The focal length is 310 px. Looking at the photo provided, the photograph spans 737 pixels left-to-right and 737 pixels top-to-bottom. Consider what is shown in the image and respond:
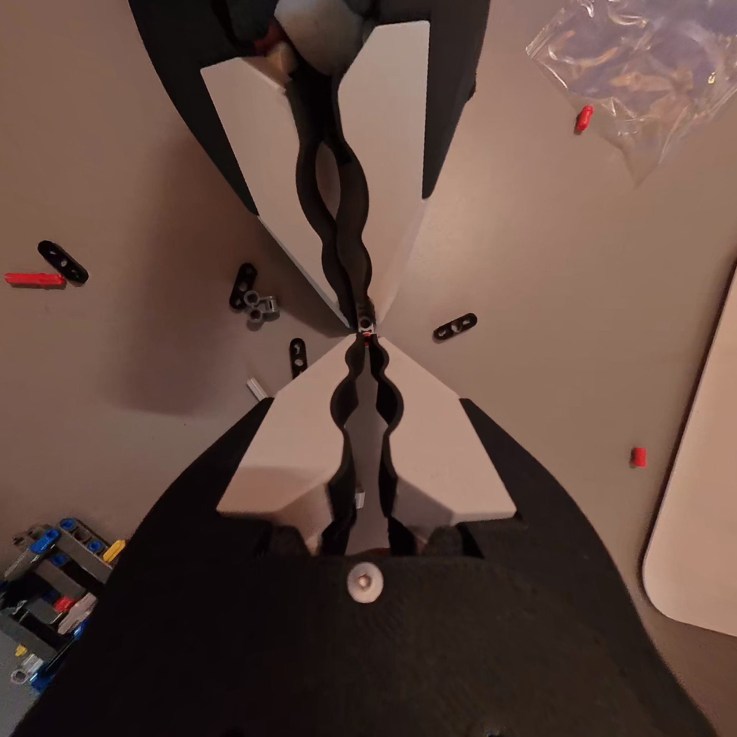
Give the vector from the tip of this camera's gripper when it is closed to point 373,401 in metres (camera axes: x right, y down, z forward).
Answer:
(0.002, 0.032, 0.011)

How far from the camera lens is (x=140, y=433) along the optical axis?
155 mm

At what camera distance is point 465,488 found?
2.69 inches

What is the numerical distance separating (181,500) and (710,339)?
263 mm

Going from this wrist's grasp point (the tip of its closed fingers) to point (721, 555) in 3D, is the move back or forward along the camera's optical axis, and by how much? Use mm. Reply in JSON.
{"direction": "forward", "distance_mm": 24}

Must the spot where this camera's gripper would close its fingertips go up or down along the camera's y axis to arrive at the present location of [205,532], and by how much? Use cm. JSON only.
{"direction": "down", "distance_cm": 4.7}

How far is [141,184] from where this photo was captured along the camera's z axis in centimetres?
15.1

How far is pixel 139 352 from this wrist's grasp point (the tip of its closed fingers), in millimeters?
114

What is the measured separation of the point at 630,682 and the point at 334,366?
0.092 metres

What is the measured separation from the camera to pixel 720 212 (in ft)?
0.571

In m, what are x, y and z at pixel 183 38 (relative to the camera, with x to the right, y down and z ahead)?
(-0.050, -0.089, 0.083)

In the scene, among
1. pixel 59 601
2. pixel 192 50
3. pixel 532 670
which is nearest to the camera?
pixel 532 670

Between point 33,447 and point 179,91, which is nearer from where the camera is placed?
point 179,91

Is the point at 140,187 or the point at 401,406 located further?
the point at 140,187

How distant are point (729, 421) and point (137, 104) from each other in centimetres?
35.4

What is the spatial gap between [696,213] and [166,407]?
30.5 cm

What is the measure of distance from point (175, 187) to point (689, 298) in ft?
0.923

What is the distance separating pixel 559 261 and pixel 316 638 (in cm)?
19.3

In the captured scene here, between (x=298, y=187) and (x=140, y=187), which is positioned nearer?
(x=298, y=187)

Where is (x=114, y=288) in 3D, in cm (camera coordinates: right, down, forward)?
(-12.5, -3.9, 15.2)

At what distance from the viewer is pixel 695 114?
16.5 cm

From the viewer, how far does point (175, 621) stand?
45 mm

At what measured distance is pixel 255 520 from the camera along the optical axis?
62mm

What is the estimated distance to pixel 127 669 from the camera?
0.133 feet

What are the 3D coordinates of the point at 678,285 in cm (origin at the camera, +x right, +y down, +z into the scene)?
(17.4, -4.7, 17.4)

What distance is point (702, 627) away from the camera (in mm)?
176

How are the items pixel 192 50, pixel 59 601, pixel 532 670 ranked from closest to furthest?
pixel 532 670, pixel 192 50, pixel 59 601
